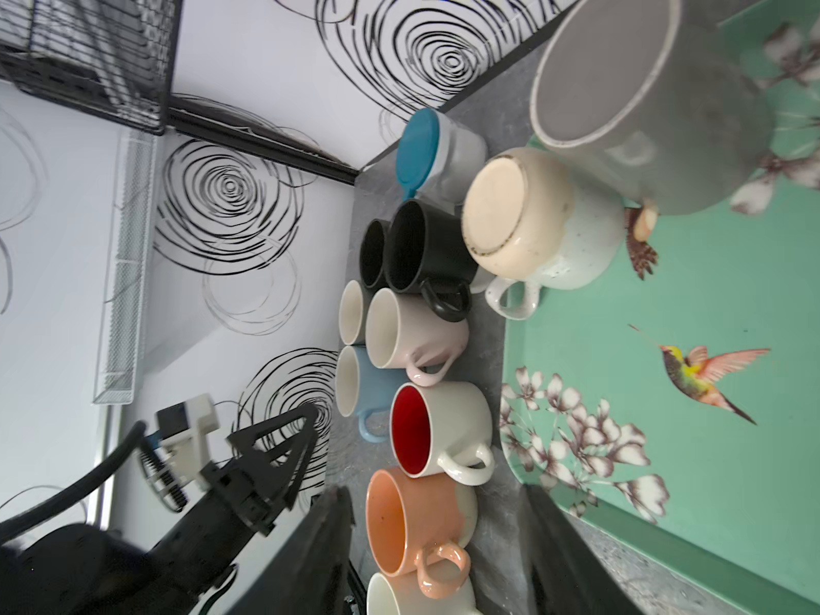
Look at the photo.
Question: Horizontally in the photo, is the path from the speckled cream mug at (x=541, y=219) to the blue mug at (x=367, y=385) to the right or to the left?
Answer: left

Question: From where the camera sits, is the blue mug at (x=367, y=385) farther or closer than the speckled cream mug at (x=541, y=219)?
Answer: farther

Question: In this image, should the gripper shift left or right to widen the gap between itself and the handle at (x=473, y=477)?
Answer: left

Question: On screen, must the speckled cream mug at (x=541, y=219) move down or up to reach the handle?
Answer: down

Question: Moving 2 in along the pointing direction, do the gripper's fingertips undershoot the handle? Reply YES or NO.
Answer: YES.

